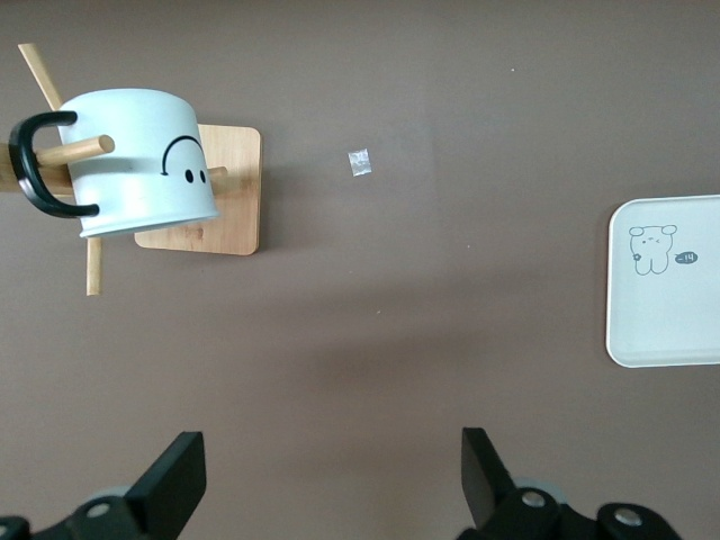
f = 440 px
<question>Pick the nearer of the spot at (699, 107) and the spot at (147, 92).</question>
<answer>the spot at (147, 92)</answer>
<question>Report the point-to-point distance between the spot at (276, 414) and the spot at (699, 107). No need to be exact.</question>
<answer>0.66 metres</answer>
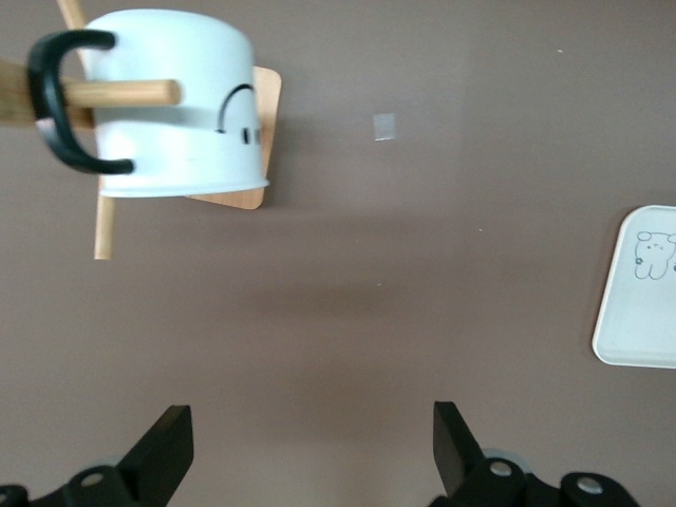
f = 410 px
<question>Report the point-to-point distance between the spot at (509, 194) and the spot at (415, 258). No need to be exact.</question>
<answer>0.14 metres</answer>
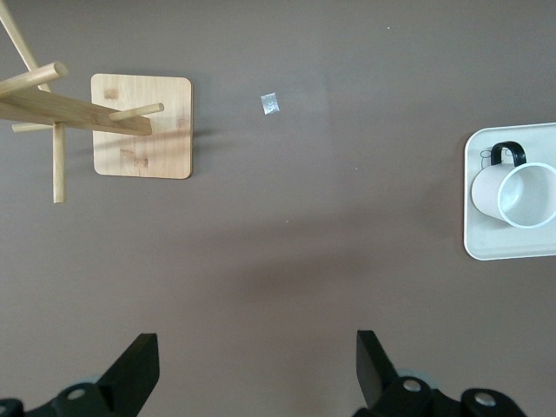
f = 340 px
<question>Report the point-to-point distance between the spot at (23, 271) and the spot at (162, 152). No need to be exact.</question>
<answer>0.34 metres</answer>
